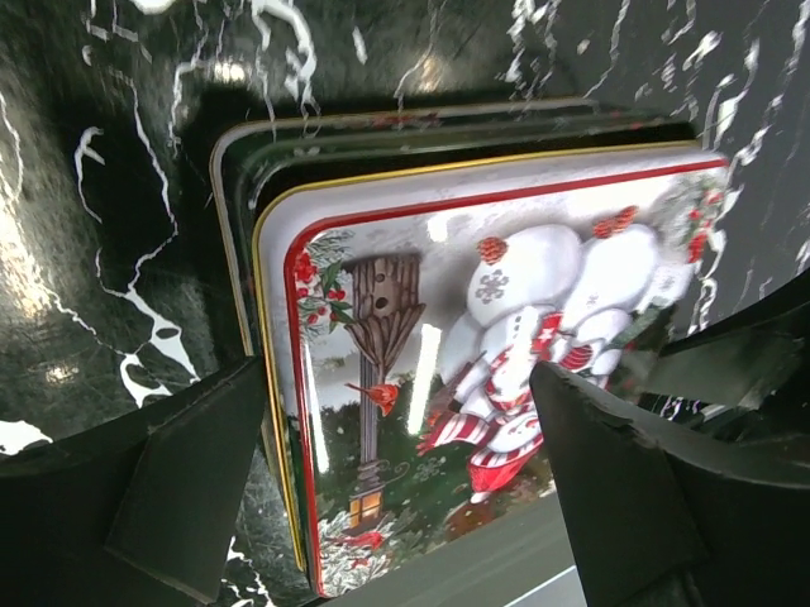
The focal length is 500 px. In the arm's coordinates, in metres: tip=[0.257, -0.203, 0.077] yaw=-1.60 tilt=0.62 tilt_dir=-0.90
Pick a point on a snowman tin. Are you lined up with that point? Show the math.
Snowman tin: at (418, 287)
Going straight down, the gripper lands at: (400, 372)
Gap right in the image ≈ 0.003 m
Gap up in the image ≈ 0.029 m
Image right, in the arm's axes = (cos(yaw), sin(yaw)) = (cos(-1.60), sin(-1.60)) = (-0.029, -1.000)
Image up, in the arm's axes = (-sin(yaw), cos(yaw)) = (1.000, -0.029)
Move = gap right × image right + gap up × image up = 0.003 × (-0.029, -1.000) + 0.029 × (1.000, -0.029) = (0.029, -0.004) m
Target = tip + move = (0.257, -0.203) + (0.029, -0.004) = (0.286, -0.207) m
Length of the move = √(0.029² + (-0.004)²) = 0.029 m
Lined up (within 0.02 m)? 0.029 ≥ 0.02, so no
